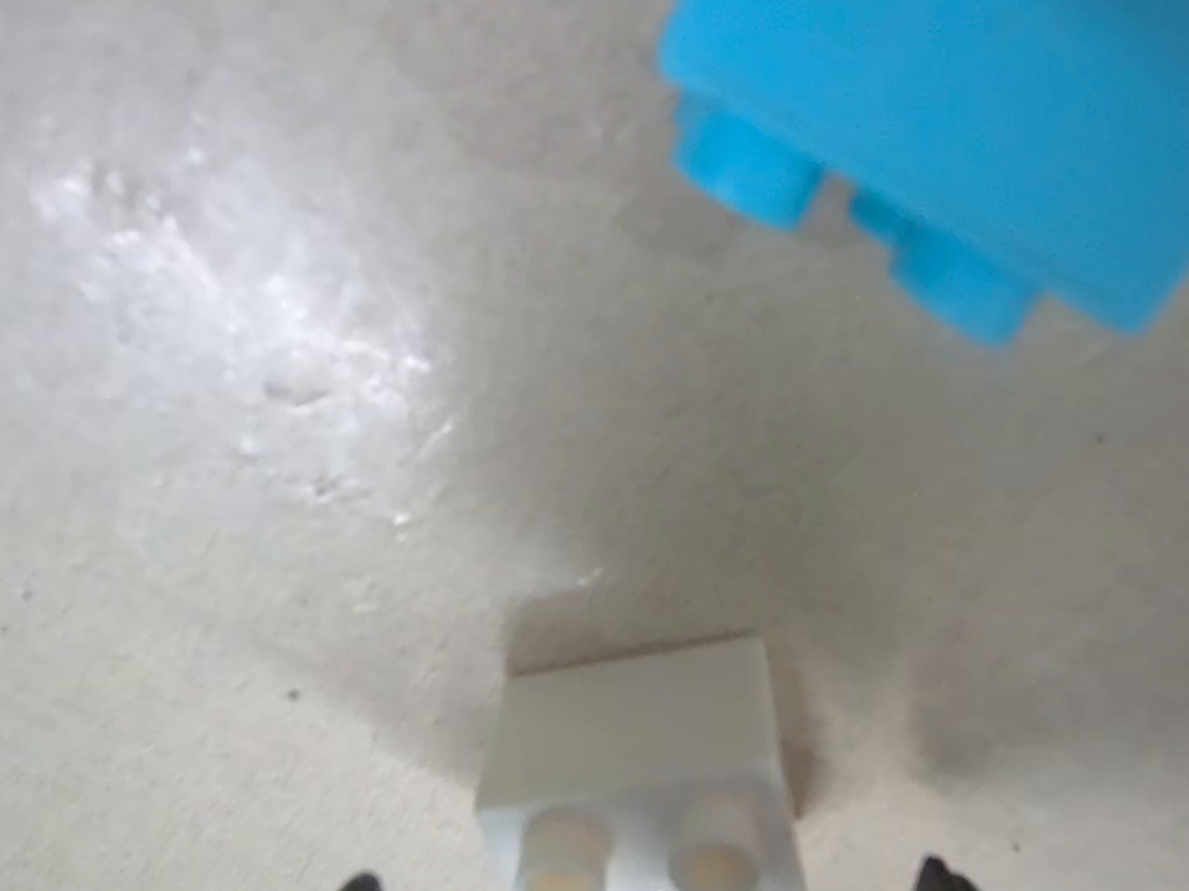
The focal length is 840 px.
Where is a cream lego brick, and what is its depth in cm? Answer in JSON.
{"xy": [629, 796], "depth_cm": 8.5}
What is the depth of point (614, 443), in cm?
8.8
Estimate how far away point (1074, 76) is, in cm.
4.2
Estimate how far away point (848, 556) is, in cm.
9.4
